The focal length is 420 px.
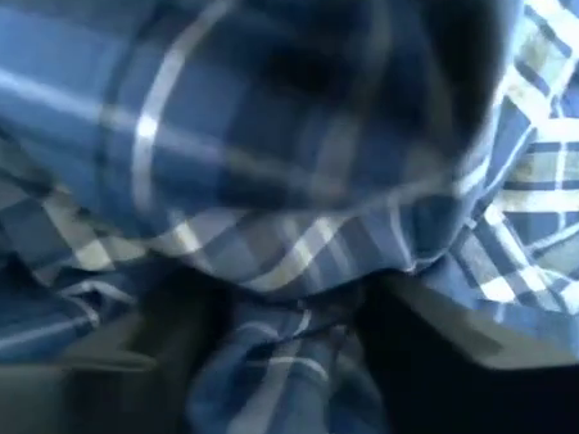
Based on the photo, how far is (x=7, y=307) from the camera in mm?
80

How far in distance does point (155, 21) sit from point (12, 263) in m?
0.060

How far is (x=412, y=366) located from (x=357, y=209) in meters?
0.033

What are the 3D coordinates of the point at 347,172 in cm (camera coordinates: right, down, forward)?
(1.1, -0.8, 8.0)

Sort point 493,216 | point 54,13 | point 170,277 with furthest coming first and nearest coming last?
1. point 493,216
2. point 170,277
3. point 54,13

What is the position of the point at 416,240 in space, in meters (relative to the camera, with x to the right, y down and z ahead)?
(0.026, 0.005, 0.091)

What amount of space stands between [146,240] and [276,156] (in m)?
0.030

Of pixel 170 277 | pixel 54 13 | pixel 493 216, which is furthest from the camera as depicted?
pixel 493 216

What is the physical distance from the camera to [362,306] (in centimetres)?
10.4

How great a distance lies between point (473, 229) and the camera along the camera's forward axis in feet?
0.374

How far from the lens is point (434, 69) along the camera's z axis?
8.4 cm

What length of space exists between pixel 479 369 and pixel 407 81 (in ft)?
0.171

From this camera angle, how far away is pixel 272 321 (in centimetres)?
8.9

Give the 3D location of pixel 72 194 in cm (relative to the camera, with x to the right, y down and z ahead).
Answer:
(-4.2, -0.4, 7.7)

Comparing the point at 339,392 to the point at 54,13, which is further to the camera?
the point at 339,392

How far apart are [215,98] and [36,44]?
0.032 meters

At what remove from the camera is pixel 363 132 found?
3.19 inches

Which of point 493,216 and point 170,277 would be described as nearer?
point 170,277

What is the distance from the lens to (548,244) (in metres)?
0.126

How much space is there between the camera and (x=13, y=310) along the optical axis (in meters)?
0.080

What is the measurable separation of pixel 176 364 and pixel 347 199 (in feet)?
0.139

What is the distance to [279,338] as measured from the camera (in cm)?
8.8
